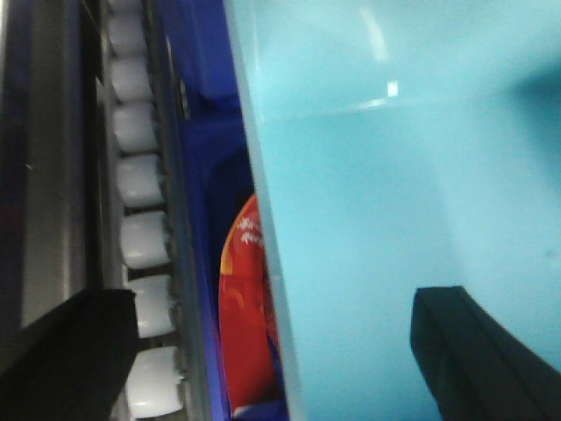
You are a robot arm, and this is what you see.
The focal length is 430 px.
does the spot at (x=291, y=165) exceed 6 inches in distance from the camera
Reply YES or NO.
YES
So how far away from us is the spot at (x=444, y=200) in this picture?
Around 241 millimetres.
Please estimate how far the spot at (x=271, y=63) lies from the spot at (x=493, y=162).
My estimate is 140 millimetres.
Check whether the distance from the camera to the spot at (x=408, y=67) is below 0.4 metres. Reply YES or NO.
YES
